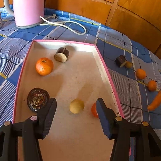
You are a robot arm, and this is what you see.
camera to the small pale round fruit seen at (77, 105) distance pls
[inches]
6.0 in
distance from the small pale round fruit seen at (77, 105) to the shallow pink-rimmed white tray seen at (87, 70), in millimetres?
111 mm
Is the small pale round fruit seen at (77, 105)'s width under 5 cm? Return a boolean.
true
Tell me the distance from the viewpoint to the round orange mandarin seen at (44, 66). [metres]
0.182 m
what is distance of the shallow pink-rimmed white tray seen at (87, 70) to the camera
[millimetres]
239 mm
